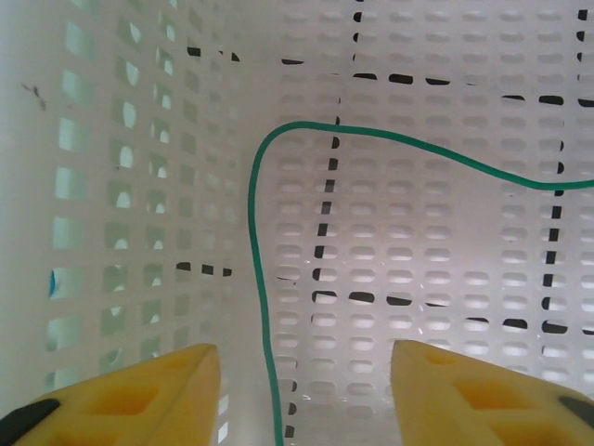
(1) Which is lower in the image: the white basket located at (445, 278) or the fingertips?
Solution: The fingertips are lower in the image.
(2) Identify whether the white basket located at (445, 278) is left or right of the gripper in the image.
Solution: Looks like right.
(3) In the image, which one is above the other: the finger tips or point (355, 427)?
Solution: The finger tips appear above point (355, 427) in the image.
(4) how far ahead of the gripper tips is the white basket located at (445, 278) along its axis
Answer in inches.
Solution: Approx. 2.4 in.
